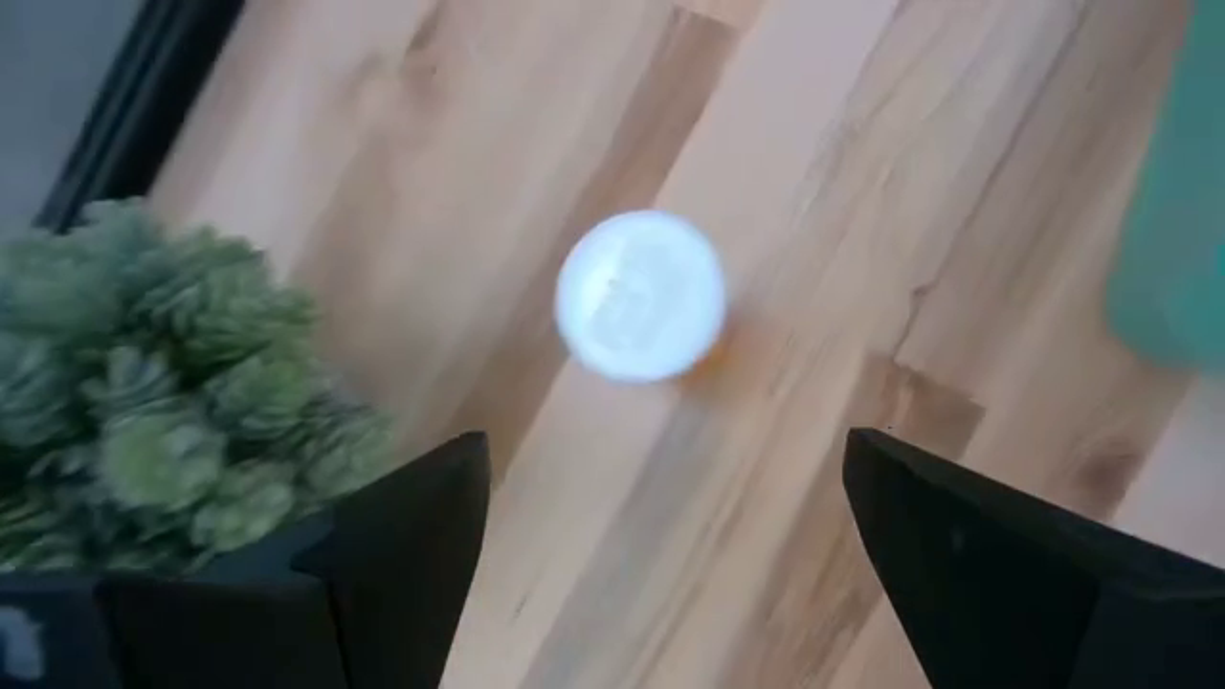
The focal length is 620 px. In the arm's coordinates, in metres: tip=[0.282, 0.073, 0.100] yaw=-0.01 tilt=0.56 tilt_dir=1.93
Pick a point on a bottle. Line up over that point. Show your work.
Bottle: at (642, 295)
Spot straight below the gripper: (719, 457)
Error right in the picture ≈ -0.014 m
Error up in the picture ≈ 0.043 m
Picture right, in the arm's axes = (cos(yaw), sin(yaw)) = (cos(-0.01), sin(-0.01)) = (1.000, -0.010)
Picture up, in the arm's axes = (-sin(yaw), cos(yaw)) = (0.010, 1.000)
Move = error right × picture right + error up × picture up = -0.014 × (1.000, -0.010) + 0.043 × (0.010, 1.000) = (-0.014, 0.043) m
New position = tip + move = (0.282, 0.073) + (-0.014, 0.043) = (0.268, 0.116) m
Distance to move = √((-0.014)² + 0.043²) = 0.045 m
Lined up already (within 0.02 m)? 0.045 ≥ 0.02, so no
